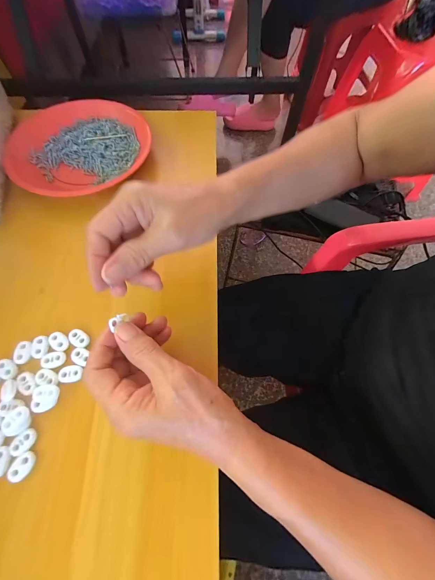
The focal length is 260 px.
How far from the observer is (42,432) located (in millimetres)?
230

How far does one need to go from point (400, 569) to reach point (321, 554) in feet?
0.173

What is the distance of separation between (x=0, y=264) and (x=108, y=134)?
0.236 metres

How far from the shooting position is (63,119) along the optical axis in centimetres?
39.2

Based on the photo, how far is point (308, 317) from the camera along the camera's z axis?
0.401 m

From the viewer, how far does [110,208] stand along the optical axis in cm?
19.3

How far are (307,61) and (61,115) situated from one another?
3.623ft

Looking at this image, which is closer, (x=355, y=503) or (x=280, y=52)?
(x=355, y=503)

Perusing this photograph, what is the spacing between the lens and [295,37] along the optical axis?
2.942 ft

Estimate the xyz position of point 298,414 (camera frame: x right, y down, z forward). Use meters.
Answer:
(0.116, 0.178, 0.368)

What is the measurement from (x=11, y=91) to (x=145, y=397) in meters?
0.784

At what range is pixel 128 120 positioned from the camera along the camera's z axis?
390mm

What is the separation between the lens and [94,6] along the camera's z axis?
999mm

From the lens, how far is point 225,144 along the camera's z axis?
1185mm

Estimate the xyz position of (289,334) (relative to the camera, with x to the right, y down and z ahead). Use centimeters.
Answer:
(11.7, 7.2, 41.2)

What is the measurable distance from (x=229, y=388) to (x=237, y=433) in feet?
1.965

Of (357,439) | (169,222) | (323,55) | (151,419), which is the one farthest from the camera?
(323,55)

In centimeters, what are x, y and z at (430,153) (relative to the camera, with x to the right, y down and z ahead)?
(20.3, -13.0, 24.5)

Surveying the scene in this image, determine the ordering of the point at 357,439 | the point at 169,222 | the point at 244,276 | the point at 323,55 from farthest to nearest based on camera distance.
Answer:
1. the point at 323,55
2. the point at 244,276
3. the point at 357,439
4. the point at 169,222

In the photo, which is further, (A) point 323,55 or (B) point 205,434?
(A) point 323,55

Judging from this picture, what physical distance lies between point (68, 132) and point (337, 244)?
44.4 centimetres

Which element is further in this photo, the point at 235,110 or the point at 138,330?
the point at 235,110

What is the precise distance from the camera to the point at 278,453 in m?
0.194
